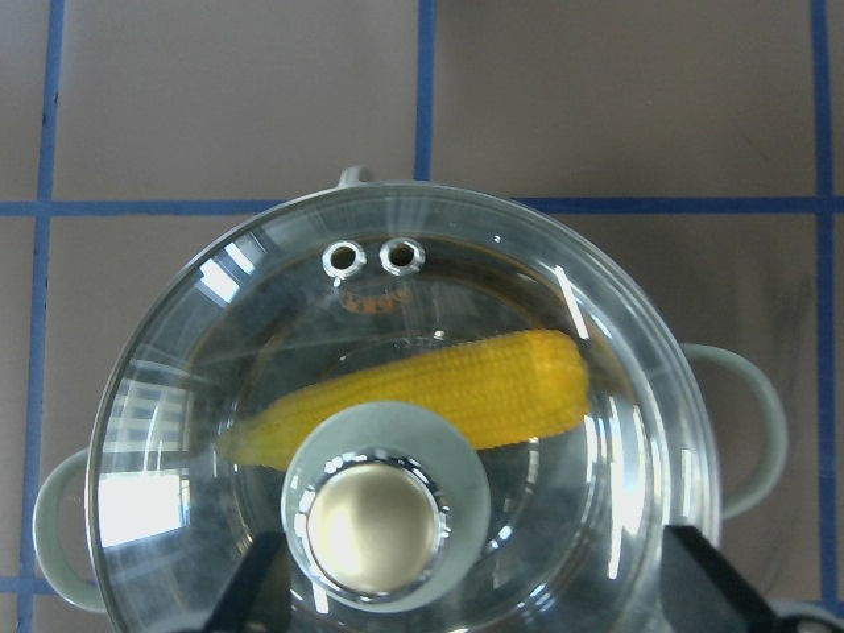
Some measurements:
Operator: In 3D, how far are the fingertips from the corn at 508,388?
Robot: The corn at 508,388 is 11.8 cm away.
